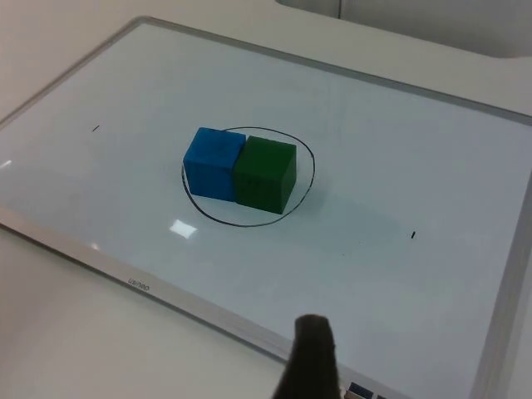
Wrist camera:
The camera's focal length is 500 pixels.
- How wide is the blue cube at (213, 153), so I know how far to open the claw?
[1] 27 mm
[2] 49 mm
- 2
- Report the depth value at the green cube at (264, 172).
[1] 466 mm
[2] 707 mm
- 1
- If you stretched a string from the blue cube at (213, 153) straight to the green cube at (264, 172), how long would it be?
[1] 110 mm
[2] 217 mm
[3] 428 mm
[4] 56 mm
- 4
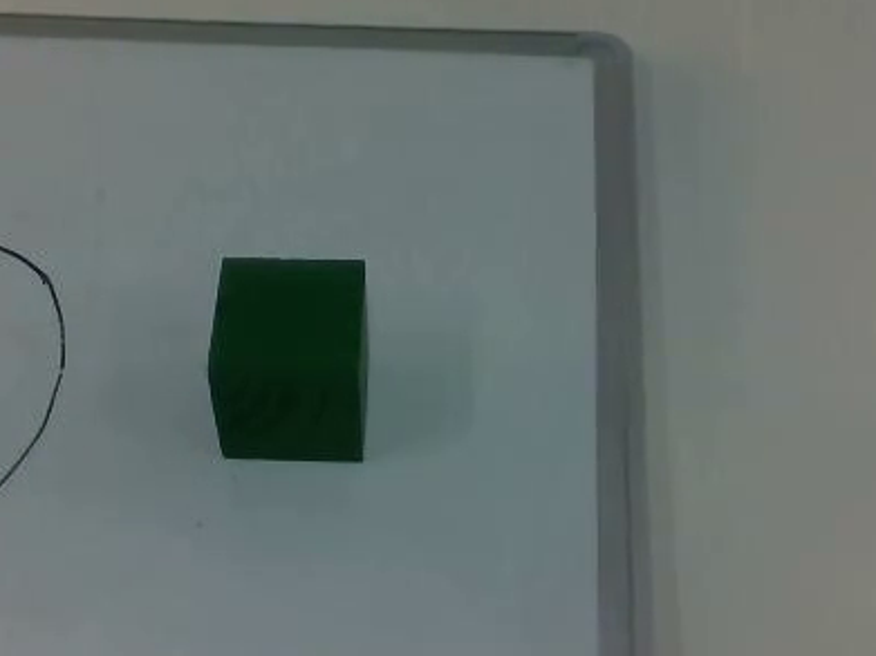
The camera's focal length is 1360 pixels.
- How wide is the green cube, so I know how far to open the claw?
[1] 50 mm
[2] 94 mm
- 1
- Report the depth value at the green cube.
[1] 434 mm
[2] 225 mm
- 1
